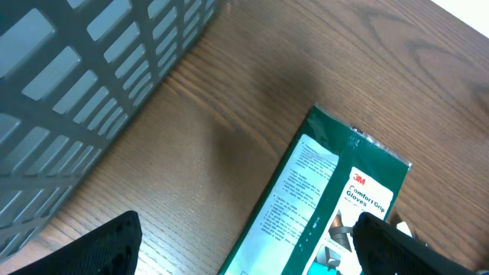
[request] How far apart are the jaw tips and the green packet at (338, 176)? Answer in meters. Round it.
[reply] roughly 0.21m
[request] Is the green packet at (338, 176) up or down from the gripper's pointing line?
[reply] down
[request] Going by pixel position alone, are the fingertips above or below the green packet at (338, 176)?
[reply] below
